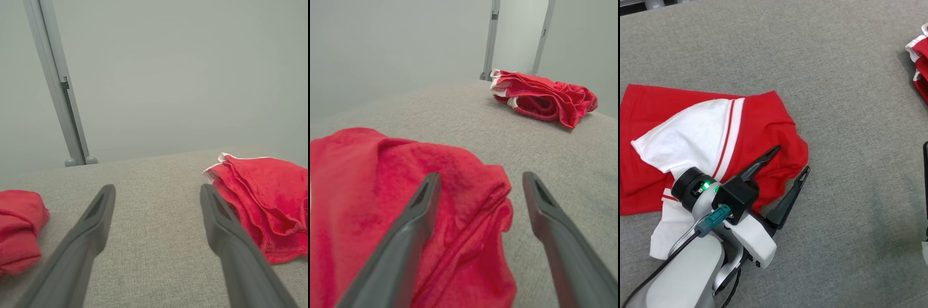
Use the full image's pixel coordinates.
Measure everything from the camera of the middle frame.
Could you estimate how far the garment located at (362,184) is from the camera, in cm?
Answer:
10.2
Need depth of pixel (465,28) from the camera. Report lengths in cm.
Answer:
86.8
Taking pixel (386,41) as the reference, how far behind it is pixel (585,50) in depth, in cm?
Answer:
27.6
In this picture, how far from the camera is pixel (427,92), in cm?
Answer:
41.2
